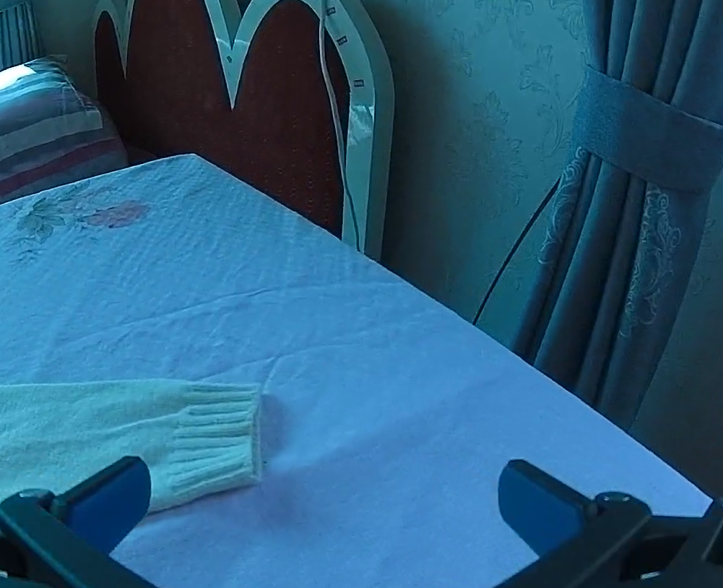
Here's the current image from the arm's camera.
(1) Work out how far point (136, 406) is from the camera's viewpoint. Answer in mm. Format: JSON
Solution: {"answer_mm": 250}
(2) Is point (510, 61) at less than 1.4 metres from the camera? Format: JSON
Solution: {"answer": true}
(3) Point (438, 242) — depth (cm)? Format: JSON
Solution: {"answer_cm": 79.6}
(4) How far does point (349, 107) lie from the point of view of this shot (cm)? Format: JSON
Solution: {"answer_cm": 75.3}
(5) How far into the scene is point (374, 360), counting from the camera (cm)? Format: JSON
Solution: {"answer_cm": 29.9}
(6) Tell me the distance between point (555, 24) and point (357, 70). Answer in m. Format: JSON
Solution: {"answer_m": 0.288}
